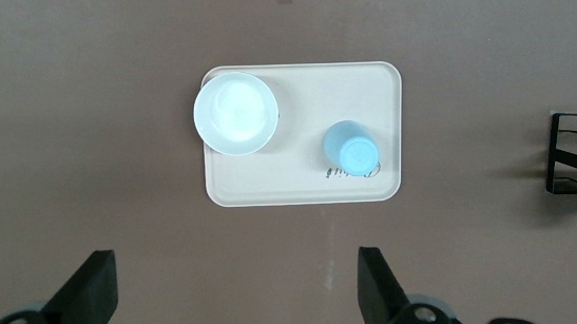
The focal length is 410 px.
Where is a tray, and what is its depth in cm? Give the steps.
Location: (290, 171)
Opposite edges: (301, 65), (305, 203)
Span in the image = sqrt((305 - 301)^2 + (203 - 65)^2) = 138 px
Physical span: about 21.9 cm
Depth = focal length * physical span / span in the image = 410 * 21.9 / 138 = 65.1 cm
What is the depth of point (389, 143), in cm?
64.4
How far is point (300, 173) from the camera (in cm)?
64.7
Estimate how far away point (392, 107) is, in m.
0.64
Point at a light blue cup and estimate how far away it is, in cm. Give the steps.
Location: (349, 147)
Opposite edges: (331, 162), (370, 136)
Span in the image = sqrt((370 - 331)^2 + (162 - 136)^2) = 47 px
Physical span: about 6.7 cm
Depth = focal length * physical span / span in the image = 410 * 6.7 / 47 = 58.4 cm
